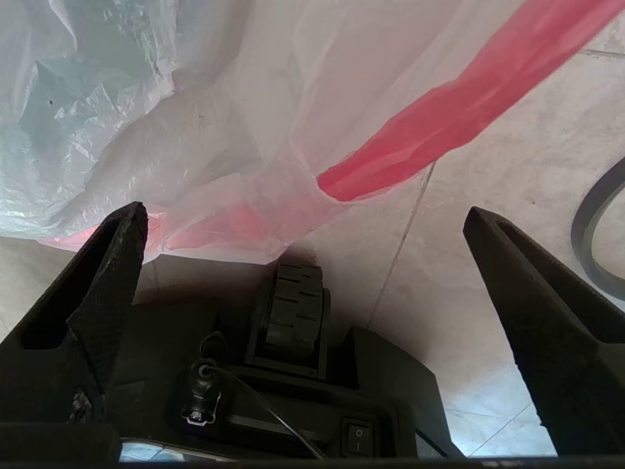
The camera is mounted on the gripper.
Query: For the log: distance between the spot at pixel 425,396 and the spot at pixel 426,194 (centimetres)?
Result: 24.5
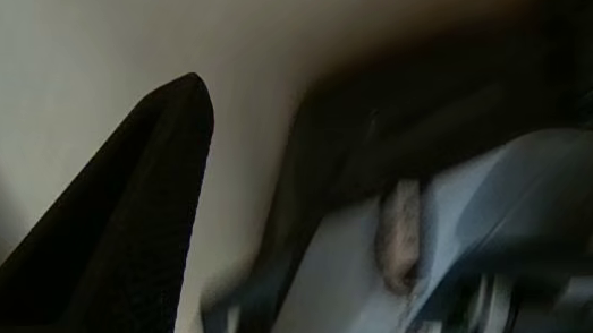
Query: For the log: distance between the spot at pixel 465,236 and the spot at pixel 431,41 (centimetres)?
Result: 23.7
